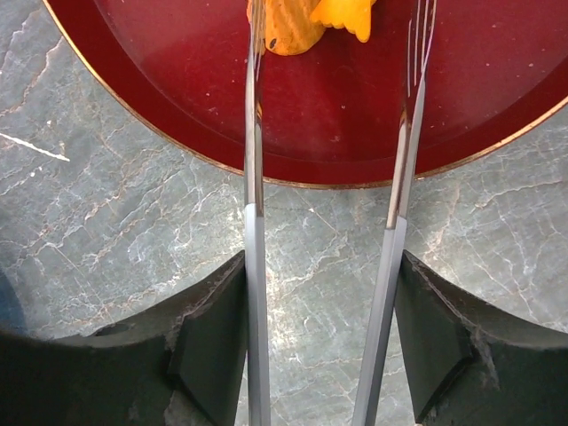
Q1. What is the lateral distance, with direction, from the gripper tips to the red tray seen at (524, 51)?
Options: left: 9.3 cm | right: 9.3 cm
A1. right: 9.3 cm

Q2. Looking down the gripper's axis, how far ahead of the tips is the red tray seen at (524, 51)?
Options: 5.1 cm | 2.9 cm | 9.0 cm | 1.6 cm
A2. 9.0 cm

